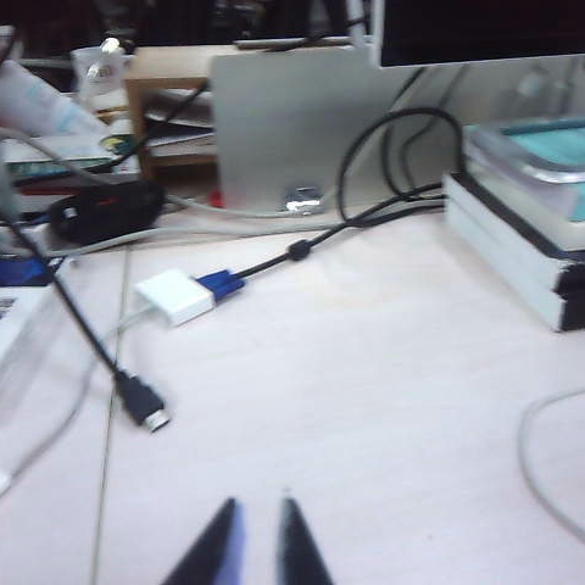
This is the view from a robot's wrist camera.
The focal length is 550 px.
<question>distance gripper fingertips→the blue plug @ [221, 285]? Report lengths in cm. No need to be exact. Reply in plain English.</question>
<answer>The gap is 37cm.</answer>
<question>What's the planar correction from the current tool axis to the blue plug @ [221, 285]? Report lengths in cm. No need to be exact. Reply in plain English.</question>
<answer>You'd move 7cm left and 14cm down.</answer>
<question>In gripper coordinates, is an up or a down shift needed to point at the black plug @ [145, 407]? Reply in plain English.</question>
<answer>Move down.</answer>
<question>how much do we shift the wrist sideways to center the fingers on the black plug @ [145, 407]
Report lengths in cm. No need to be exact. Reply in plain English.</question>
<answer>Looks like 10cm left.</answer>
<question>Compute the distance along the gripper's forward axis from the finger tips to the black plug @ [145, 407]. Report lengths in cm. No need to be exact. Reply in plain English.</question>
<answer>20cm ahead.</answer>
